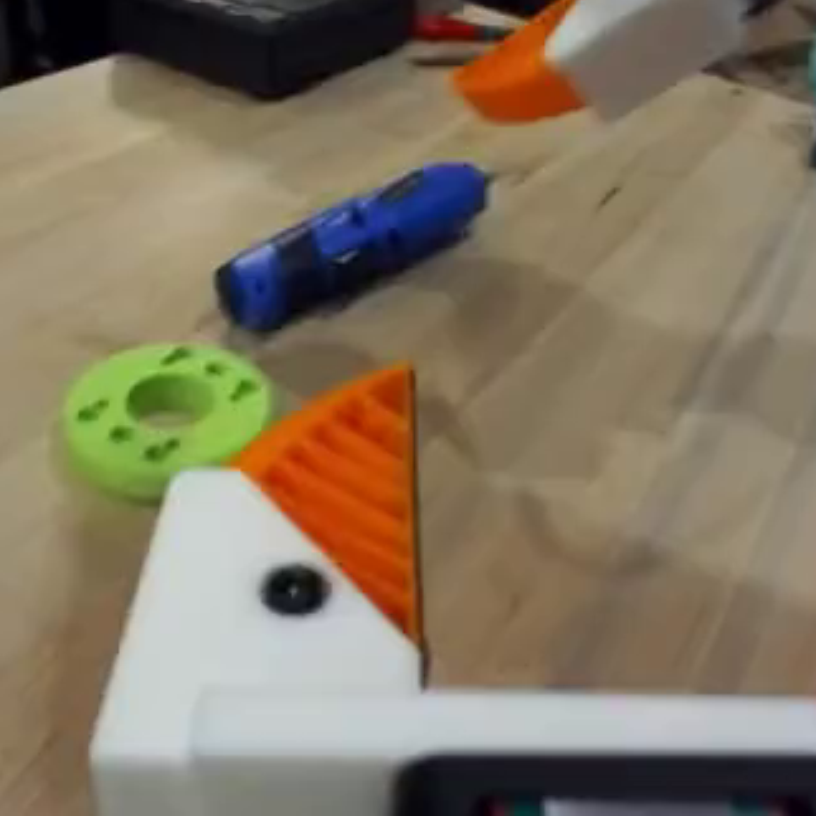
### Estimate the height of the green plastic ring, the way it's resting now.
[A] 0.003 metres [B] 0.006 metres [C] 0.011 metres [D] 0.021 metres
D

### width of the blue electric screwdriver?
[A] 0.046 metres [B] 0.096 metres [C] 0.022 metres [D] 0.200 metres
A

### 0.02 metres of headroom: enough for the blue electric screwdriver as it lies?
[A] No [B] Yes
A

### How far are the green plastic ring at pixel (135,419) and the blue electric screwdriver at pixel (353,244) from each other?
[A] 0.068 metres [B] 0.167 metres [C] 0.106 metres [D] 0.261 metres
B

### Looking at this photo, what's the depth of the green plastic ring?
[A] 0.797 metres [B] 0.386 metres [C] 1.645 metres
B

